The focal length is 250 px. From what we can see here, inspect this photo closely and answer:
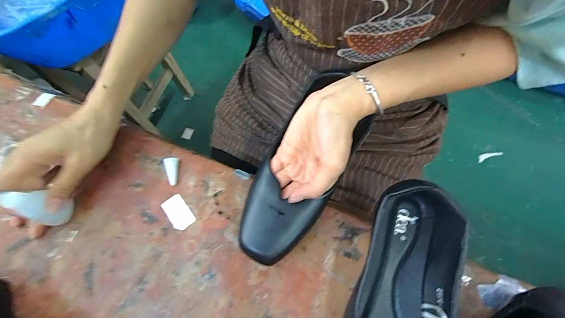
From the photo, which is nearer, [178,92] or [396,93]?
[396,93]

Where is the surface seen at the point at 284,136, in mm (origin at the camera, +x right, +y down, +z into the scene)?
(3, -24, 273)

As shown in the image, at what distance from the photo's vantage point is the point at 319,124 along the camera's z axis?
228 millimetres

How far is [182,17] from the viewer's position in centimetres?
34.1

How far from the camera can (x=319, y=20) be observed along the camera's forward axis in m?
0.215

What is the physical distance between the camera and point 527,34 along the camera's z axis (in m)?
0.221

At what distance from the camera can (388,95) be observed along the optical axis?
9.45 inches

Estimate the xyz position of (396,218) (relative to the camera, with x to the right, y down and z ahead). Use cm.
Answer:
(11.8, 6.1, 26.3)

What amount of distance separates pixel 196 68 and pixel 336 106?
3.715 ft

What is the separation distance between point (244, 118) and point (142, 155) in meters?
0.166

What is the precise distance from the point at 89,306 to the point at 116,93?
223 mm

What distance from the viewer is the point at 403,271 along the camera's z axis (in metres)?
0.246

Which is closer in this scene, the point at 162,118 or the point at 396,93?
the point at 396,93

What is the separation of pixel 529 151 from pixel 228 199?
1337 millimetres

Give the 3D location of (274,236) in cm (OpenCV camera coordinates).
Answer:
(-0.8, 7.6, 24.9)

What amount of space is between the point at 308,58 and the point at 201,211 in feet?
0.694

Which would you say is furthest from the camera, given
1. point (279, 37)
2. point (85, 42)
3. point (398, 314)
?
point (85, 42)

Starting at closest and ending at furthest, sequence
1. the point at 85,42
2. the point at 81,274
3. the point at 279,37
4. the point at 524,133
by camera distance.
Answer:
the point at 81,274, the point at 279,37, the point at 85,42, the point at 524,133

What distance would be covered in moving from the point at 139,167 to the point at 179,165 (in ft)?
0.170

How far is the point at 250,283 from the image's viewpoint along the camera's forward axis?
0.836 ft

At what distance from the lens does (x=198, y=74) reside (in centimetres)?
120.5

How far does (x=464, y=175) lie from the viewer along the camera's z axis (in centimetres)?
105.9

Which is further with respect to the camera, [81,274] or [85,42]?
[85,42]
